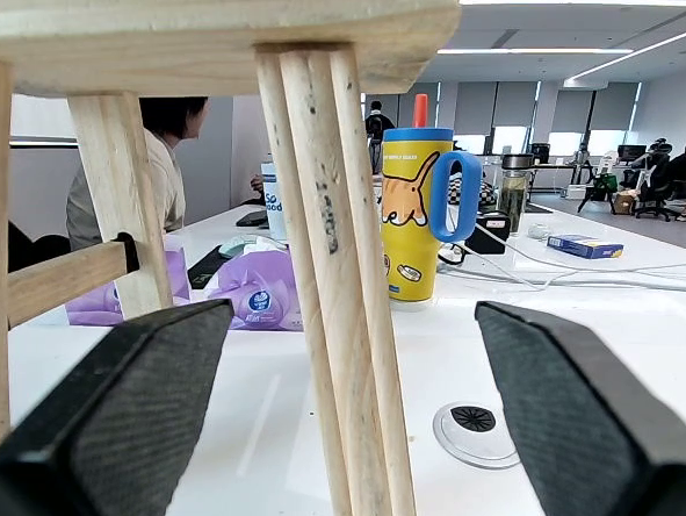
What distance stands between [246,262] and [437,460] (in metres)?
0.274

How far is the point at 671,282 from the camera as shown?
509 millimetres

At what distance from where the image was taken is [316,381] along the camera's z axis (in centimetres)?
14.1

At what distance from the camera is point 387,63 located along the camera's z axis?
160 mm

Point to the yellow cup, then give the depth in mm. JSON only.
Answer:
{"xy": [419, 214], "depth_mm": 425}

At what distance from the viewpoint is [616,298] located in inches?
18.17

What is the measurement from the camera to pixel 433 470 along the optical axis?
0.197 meters

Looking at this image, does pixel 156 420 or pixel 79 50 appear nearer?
pixel 156 420

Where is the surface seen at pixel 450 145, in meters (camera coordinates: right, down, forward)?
(0.127, -0.130, 0.421)

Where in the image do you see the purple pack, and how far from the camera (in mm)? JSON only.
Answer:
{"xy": [255, 299], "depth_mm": 371}

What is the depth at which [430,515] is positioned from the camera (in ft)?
0.559

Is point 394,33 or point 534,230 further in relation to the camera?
point 534,230

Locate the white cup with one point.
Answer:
(275,201)

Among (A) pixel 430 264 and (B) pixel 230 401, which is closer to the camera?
(B) pixel 230 401

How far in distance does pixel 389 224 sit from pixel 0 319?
1.207ft

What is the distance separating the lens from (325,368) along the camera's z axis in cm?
13.9

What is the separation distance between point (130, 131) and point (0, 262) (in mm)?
119

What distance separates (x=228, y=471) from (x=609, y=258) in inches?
28.58

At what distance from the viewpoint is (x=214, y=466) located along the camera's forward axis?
7.92 inches

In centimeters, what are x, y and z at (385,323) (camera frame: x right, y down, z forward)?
(1.7, 2.6, 13.6)
